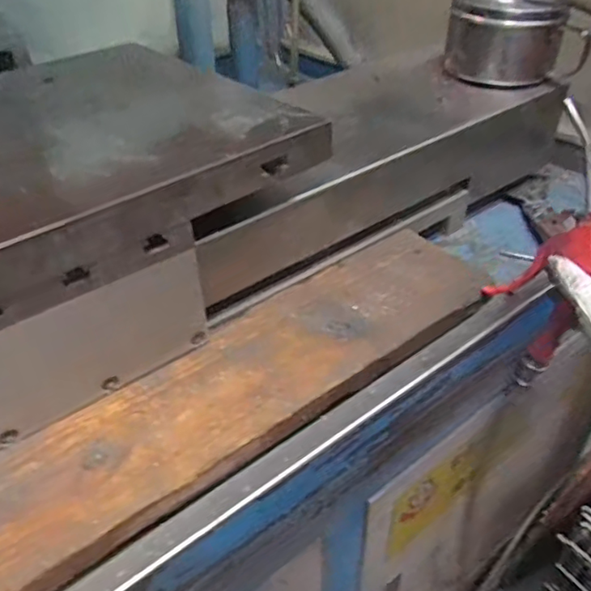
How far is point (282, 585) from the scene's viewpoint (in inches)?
19.23

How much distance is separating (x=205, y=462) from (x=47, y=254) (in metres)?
0.18

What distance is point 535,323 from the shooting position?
1.698 feet

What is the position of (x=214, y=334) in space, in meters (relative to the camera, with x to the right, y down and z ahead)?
(-0.069, 0.034, 0.509)

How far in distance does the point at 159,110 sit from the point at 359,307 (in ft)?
0.80

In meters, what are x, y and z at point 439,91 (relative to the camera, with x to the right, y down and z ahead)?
(0.167, -0.238, 0.707)

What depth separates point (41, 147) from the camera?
17.60 inches

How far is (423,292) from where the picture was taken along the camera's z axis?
0.55 m

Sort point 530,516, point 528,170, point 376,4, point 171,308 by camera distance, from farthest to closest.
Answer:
point 376,4
point 530,516
point 528,170
point 171,308

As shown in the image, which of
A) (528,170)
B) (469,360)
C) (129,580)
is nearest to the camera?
(129,580)

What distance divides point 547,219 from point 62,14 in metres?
0.80

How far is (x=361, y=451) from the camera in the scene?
460 mm

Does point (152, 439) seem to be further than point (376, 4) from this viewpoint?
No

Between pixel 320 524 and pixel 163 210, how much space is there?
0.890ft

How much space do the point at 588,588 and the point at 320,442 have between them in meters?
0.51

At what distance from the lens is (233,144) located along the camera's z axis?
0.44 m

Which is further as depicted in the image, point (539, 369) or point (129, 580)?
point (539, 369)

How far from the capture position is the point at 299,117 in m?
0.48

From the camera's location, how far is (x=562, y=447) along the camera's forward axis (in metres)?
0.81

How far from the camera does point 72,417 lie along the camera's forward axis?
43.9 centimetres

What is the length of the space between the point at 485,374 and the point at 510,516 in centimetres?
49.6

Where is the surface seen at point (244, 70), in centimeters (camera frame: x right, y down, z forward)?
(-8.8, -38.8, 104.3)

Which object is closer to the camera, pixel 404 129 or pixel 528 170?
pixel 404 129
